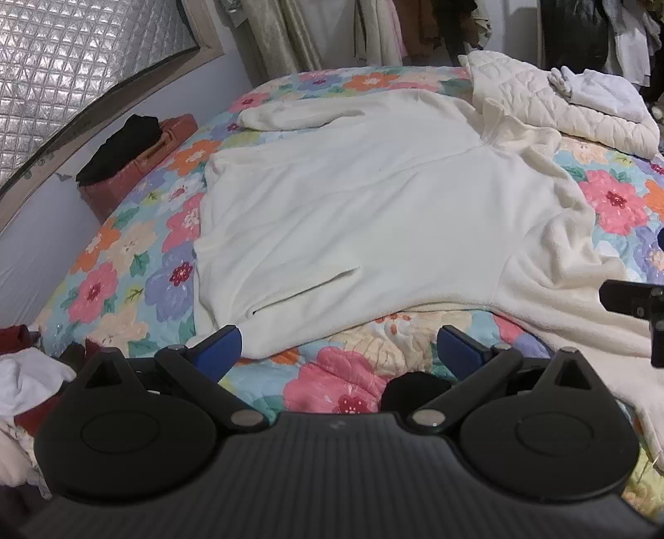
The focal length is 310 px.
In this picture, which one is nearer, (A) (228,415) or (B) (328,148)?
(A) (228,415)

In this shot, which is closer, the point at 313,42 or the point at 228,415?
the point at 228,415

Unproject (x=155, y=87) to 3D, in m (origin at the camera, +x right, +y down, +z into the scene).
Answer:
(-0.804, -0.774, 1.041)

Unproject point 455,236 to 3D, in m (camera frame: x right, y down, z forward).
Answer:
(0.161, -0.033, 0.391)

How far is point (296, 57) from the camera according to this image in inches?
55.47

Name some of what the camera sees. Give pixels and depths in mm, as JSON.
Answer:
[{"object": "cream fleece zip jacket", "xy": [365, 207], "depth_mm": 452}, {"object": "floral bedspread", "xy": [133, 257], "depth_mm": 559}]

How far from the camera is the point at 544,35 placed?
83.5 cm

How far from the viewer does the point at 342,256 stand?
405mm

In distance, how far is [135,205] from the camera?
0.699 metres

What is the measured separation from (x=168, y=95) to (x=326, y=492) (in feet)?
5.118

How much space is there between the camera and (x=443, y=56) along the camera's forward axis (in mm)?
1088

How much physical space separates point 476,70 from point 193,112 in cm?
129.0

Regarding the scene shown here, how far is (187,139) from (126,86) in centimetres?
47.2

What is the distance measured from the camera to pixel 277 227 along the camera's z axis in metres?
0.461

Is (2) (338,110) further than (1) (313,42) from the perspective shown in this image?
No

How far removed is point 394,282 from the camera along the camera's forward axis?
36.7cm

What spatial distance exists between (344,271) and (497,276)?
19.4cm

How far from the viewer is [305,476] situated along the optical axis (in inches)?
1.80
